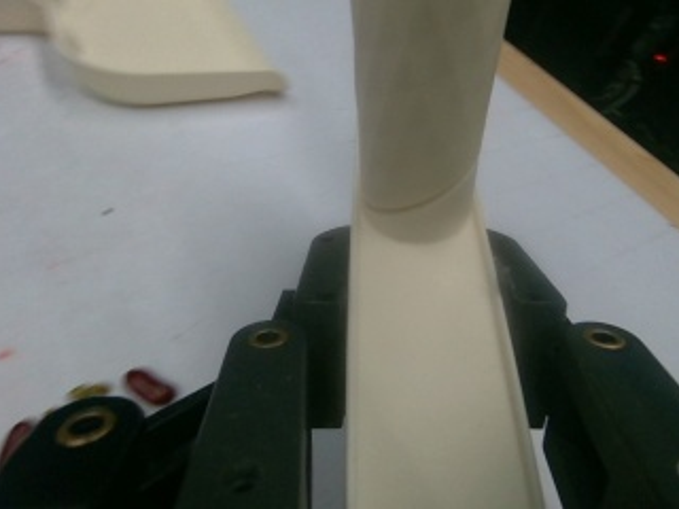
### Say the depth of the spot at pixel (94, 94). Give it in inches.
9.0in

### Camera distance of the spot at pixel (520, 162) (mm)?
263mm

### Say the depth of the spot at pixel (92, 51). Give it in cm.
24.9cm

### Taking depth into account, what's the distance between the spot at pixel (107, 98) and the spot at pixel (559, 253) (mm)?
229mm

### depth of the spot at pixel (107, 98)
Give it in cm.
22.5cm

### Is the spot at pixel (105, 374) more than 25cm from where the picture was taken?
No

